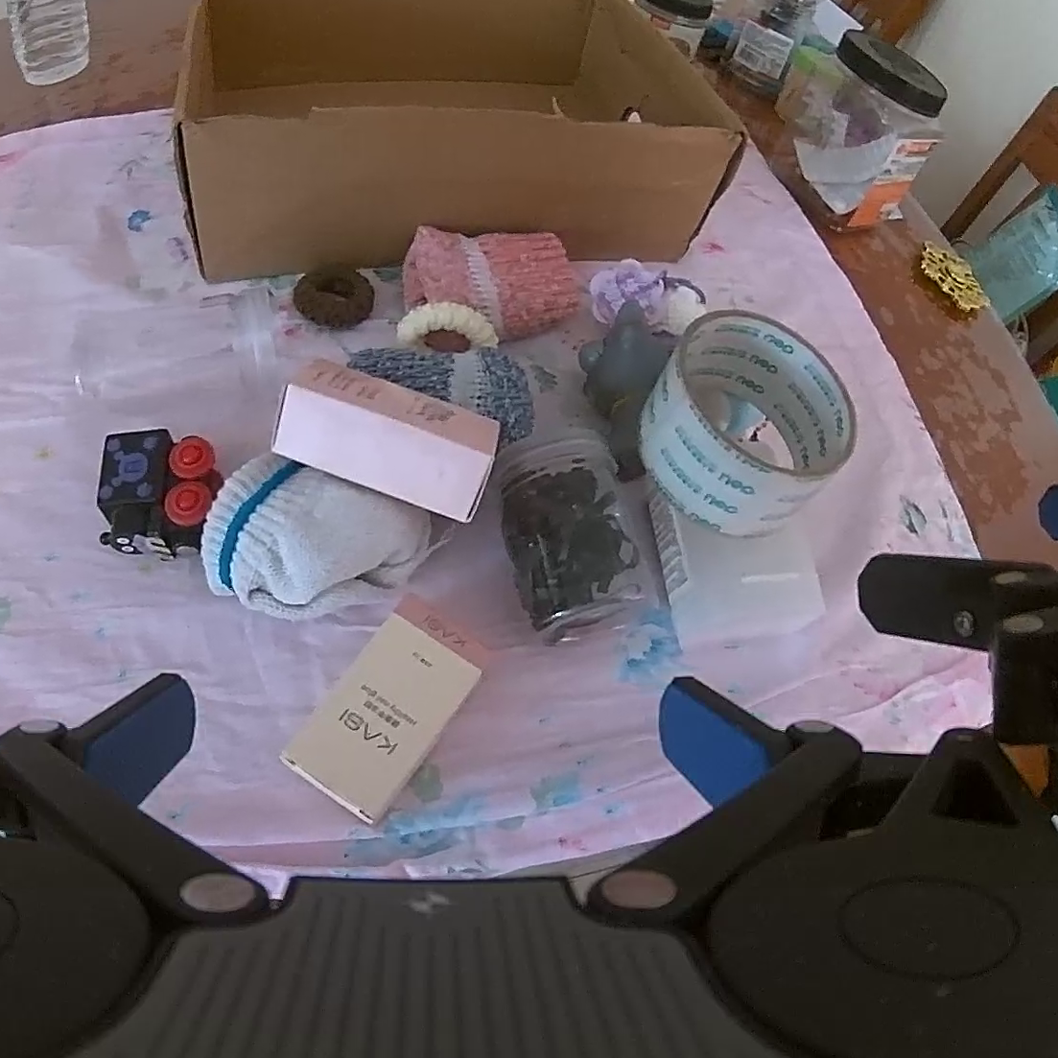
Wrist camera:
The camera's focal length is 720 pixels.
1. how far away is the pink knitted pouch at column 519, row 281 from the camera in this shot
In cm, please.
Roughly 33.9cm.
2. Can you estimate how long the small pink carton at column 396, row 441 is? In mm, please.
Roughly 79mm.
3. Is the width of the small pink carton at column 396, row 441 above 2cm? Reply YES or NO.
YES.
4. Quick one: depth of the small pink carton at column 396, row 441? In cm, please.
Roughly 25.3cm.
